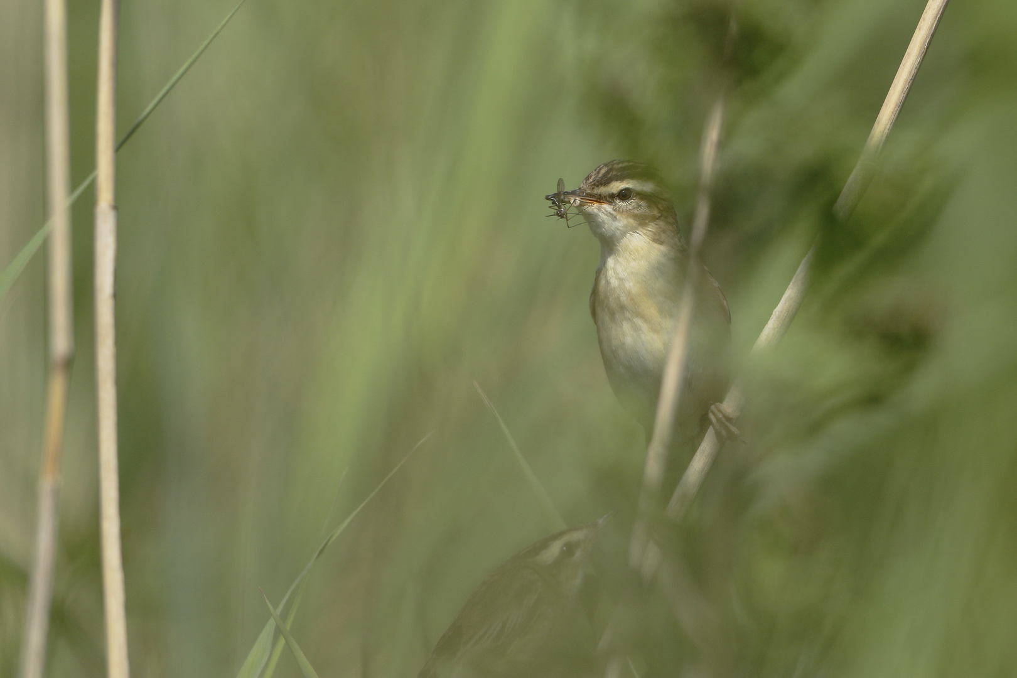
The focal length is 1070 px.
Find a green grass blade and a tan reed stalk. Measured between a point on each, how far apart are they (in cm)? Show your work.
Green grass blade: at (527, 469), depth ≈ 32.3 cm
Tan reed stalk: at (677, 346), depth ≈ 34.2 cm
Gap in the image plane ≈ 6.1 cm
Depth gap = 34.2 − 32.3 = 1.9 cm
Total distance = √(gap in the image plane² + depth gap²) = √(6.1² + 1.9²) = 6.4 cm
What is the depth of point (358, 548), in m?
0.447
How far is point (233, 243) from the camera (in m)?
0.493
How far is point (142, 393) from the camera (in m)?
0.458
